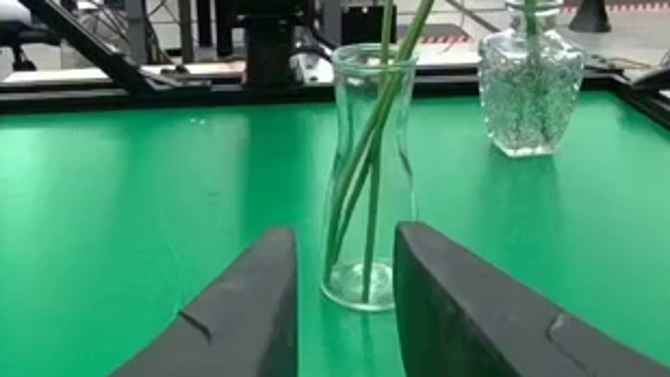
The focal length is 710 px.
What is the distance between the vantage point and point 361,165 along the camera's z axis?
1.269 ft

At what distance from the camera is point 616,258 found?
466mm

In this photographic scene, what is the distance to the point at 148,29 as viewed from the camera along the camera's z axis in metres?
2.007

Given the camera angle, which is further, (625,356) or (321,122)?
(321,122)

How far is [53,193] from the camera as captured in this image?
54.6 cm

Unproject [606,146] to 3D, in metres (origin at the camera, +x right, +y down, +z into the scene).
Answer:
(0.238, -0.039, 0.646)

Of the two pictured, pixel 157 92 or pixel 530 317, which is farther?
pixel 157 92

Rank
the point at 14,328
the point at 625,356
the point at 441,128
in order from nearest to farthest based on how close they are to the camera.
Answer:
the point at 625,356 → the point at 14,328 → the point at 441,128

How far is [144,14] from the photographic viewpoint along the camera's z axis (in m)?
1.985

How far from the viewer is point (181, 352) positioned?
0.067 meters

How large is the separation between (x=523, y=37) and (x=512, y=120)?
70 mm

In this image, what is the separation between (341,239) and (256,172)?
0.654 ft

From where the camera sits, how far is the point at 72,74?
2.632 ft

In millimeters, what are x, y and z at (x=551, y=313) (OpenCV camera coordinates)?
(23, 13, 78)

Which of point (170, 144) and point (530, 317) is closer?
point (530, 317)

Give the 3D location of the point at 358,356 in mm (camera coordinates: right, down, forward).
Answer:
(11, 86, 372)

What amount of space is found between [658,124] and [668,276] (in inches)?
11.28

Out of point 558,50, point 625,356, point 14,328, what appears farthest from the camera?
point 558,50

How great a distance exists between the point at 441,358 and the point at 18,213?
50.1 cm

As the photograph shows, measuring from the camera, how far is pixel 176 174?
0.582 metres

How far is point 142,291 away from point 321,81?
0.398 meters

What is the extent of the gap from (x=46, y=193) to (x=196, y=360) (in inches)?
20.76

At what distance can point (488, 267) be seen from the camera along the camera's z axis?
91 mm
